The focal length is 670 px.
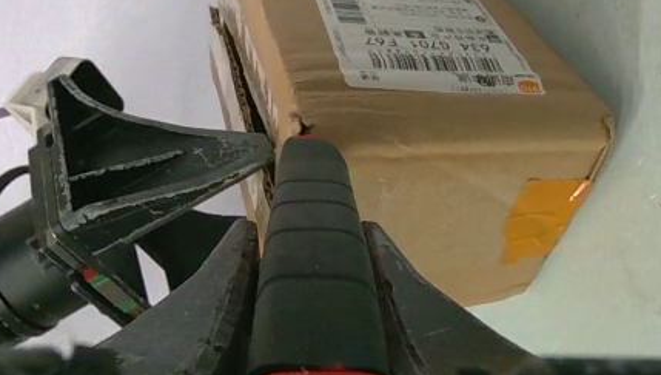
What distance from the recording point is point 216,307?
97 millimetres

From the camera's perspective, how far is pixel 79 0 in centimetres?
71.8

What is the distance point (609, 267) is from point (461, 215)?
0.061m

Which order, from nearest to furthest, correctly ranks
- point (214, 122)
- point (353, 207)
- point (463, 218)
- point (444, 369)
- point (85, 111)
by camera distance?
point (444, 369) → point (353, 207) → point (463, 218) → point (85, 111) → point (214, 122)

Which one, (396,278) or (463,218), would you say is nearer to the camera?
(396,278)

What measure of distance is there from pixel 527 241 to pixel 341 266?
0.573 ft

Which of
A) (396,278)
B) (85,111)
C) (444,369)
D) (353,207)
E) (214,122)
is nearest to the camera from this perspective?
(444,369)

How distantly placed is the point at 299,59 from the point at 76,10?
22.77 inches

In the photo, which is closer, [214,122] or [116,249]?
[116,249]

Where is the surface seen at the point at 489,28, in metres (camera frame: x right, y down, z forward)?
(0.064, -0.064, 0.266)

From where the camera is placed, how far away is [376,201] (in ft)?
0.738

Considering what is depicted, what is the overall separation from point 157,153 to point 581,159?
16.3 centimetres

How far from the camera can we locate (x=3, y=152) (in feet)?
2.303

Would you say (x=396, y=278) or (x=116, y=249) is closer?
(x=396, y=278)

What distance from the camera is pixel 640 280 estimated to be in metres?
0.235

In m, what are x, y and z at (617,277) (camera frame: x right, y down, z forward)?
(0.104, 0.032, 0.246)

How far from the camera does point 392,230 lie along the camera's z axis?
0.237 metres

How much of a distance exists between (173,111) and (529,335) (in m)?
0.562

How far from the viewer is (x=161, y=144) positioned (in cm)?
27.3

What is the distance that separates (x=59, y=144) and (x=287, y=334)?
21.4 centimetres

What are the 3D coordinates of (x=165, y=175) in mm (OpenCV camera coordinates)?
(-66, -5, 262)

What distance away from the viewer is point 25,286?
28.5cm

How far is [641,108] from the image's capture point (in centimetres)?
23.6
